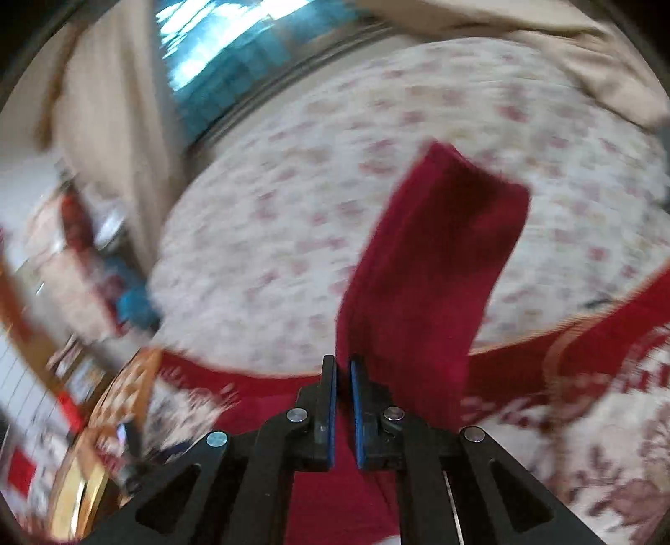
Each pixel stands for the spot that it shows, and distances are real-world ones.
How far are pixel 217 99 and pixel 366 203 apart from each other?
0.816m

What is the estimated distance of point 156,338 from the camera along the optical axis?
930mm

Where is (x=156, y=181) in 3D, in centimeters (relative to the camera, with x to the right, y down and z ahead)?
(-67.4, -43.3, 71.4)

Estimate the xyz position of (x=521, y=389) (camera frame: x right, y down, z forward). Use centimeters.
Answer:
(25.1, 12.5, 27.2)

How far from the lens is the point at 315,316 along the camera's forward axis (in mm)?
496

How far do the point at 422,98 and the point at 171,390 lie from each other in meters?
0.927

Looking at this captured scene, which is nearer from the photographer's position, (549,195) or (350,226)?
(549,195)

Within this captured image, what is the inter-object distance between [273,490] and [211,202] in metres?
0.680

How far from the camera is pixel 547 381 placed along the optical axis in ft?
0.812

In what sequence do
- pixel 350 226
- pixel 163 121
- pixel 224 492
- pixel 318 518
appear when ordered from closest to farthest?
pixel 224 492 → pixel 318 518 → pixel 350 226 → pixel 163 121

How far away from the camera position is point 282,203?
18.93 inches

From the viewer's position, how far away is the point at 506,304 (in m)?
0.327

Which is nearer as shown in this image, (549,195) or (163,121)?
(549,195)

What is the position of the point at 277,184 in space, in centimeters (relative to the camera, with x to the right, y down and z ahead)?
(-12.0, -22.6, 47.3)

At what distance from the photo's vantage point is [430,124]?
31.9 cm

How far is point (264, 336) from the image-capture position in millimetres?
574

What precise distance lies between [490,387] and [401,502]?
1.093ft

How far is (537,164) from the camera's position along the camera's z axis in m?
0.279

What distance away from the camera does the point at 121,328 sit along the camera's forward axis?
0.899 metres

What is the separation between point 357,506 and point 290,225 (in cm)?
48.0

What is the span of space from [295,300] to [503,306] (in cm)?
38.1

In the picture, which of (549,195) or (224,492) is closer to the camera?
(224,492)

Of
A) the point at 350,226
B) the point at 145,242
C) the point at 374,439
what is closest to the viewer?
the point at 374,439
